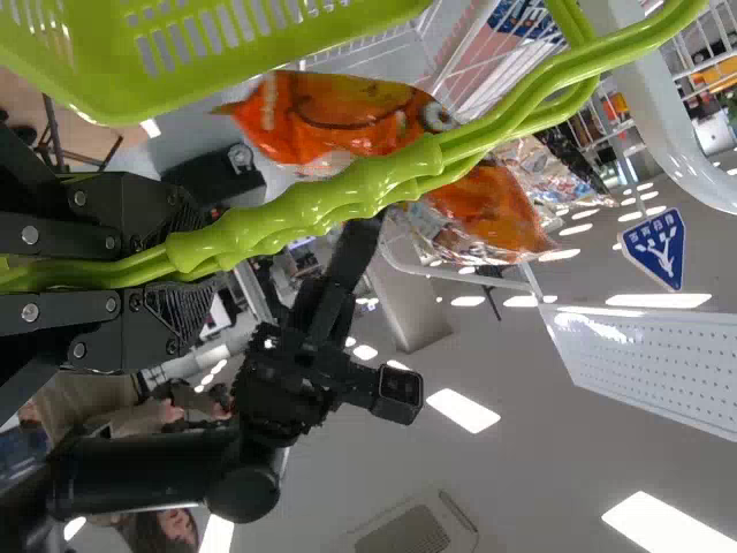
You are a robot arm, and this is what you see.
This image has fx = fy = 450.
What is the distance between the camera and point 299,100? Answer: Point 299,100 sits about 311 millimetres away.
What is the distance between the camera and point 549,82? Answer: Point 549,82 sits about 159 millimetres away.
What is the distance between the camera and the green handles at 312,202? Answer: The green handles at 312,202 sits about 150 millimetres away.
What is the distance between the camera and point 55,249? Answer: Point 55,249 sits about 124 millimetres away.
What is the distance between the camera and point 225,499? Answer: Point 225,499 sits about 390 millimetres away.
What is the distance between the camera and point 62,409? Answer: Point 62,409 sits about 1511 millimetres away.
